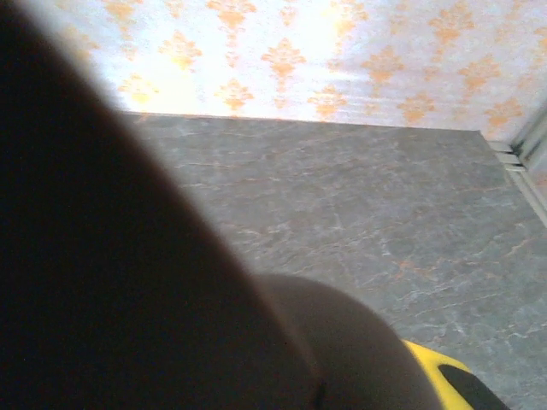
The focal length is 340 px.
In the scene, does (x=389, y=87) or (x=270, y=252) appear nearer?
(x=270, y=252)

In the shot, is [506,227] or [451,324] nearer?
[451,324]

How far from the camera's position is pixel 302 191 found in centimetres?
43.4

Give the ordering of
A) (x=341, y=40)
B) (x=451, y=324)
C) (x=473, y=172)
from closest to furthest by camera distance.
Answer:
1. (x=451, y=324)
2. (x=341, y=40)
3. (x=473, y=172)

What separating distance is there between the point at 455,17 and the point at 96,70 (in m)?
0.495

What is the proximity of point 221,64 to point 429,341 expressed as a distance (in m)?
0.427

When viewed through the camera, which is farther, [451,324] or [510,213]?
[510,213]

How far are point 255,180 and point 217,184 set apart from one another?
49mm

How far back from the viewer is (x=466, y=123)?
1.787 ft

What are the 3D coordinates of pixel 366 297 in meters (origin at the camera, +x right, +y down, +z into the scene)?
(0.092, 0.098, 0.342)

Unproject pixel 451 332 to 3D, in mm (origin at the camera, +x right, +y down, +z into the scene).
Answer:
(171, 128, 323)

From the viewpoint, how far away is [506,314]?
1.115 feet

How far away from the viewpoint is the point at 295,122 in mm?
533

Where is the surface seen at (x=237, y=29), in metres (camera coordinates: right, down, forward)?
(-0.052, -0.228, 0.437)

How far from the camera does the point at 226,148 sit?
0.481 metres

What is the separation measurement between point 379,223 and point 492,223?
149 mm

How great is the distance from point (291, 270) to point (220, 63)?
1.008 ft

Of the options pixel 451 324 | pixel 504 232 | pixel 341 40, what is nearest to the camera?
pixel 451 324

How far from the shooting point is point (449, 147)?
0.520m

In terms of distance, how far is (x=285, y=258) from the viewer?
1.200ft

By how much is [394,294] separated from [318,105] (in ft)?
1.005

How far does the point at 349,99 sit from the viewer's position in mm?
512

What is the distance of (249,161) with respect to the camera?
466 mm
